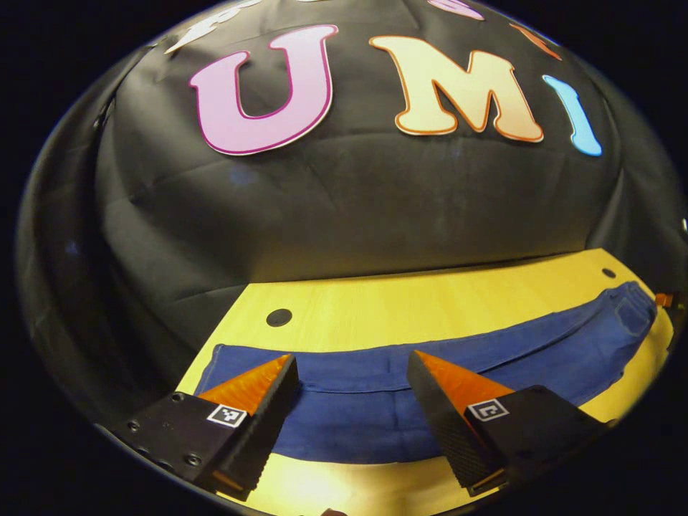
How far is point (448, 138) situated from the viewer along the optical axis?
31.4 centimetres

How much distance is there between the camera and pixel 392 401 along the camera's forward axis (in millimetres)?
215

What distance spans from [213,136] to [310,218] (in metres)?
0.265

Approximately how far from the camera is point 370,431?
0.592 ft

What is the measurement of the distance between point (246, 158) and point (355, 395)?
0.447m

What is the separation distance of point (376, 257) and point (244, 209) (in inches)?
11.33

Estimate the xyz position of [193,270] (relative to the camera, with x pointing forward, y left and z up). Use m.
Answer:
(0.507, 0.395, -0.035)

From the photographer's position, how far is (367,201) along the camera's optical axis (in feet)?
1.286

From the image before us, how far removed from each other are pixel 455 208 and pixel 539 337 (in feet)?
0.990

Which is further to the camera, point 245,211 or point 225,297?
point 225,297

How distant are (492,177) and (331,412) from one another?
0.504 m

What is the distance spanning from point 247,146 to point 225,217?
6.75 inches

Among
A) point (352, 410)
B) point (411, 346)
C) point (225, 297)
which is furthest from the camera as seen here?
point (225, 297)

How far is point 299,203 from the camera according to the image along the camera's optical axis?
1.310 ft

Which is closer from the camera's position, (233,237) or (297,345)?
(297,345)

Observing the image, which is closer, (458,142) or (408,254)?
(458,142)

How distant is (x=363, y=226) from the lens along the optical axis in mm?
422

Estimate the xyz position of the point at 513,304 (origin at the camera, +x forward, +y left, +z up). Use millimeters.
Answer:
(335, -316, -97)

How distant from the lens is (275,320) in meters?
0.413

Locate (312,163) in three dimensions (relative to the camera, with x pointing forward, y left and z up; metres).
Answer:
(0.352, 0.053, 0.181)

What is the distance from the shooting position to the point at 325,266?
1.613 ft

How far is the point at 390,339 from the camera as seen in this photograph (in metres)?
0.331

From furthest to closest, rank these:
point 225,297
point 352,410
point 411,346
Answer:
point 225,297, point 411,346, point 352,410
